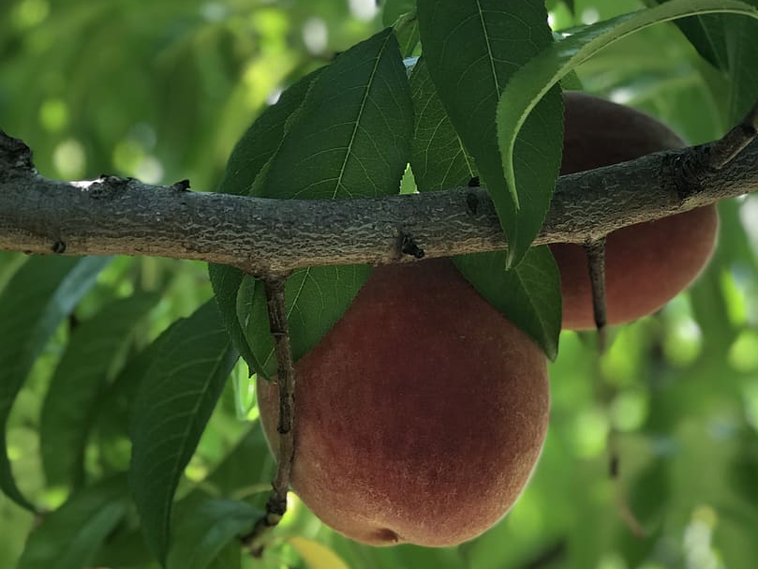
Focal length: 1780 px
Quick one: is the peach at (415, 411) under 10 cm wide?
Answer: Yes
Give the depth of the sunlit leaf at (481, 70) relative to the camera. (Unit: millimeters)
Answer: Approximately 389 mm
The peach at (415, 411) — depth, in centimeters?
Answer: Approximately 44 cm
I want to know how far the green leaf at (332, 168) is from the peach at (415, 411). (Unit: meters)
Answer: Approximately 0.07 m
